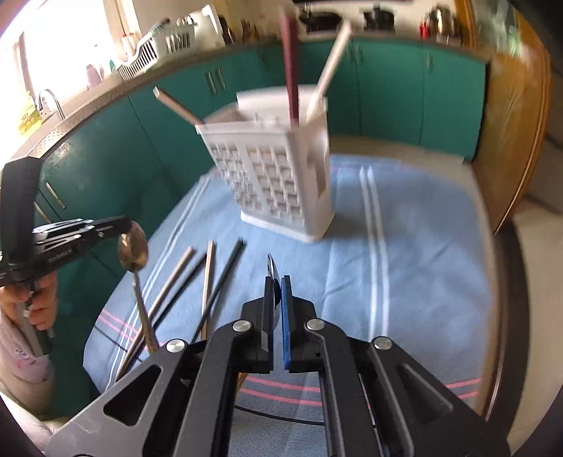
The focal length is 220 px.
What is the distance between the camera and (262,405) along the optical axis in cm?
15.3

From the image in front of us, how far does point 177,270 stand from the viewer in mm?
284

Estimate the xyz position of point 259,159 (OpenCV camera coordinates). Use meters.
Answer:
(-0.019, -0.069, 0.211)

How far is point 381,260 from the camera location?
0.751 ft

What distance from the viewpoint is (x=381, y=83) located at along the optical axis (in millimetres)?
982

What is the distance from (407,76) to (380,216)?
1.21m

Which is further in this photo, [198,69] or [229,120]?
[198,69]

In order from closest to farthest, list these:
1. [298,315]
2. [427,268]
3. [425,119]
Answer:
[298,315] < [427,268] < [425,119]

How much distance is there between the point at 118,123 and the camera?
44.3cm

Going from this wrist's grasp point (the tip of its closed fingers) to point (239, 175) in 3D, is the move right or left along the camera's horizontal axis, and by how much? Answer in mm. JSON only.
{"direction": "left", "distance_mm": 48}

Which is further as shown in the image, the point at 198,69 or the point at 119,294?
the point at 198,69

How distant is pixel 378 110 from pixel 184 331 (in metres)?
1.46

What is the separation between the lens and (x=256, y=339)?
0.250ft

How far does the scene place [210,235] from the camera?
324mm

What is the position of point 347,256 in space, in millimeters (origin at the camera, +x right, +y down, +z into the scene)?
(81, 34, 247)

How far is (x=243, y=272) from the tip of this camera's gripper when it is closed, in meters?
0.15

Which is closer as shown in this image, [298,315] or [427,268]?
[298,315]

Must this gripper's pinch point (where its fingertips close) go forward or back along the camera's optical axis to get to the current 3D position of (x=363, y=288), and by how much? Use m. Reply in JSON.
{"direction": "forward", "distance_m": 0.085}

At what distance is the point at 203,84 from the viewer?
667 millimetres

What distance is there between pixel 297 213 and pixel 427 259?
0.17m

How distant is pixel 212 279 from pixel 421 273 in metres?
0.26

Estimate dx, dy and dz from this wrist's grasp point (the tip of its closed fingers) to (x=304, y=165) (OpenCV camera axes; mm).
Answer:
(23, -94, 64)

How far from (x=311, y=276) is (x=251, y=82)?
101.7 cm

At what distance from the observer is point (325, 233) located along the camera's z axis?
0.910 ft

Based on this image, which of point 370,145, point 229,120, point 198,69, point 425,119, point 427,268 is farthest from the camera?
point 370,145

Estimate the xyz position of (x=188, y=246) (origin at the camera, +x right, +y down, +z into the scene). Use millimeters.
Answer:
(-141, 29, 318)

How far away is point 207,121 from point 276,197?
0.422ft
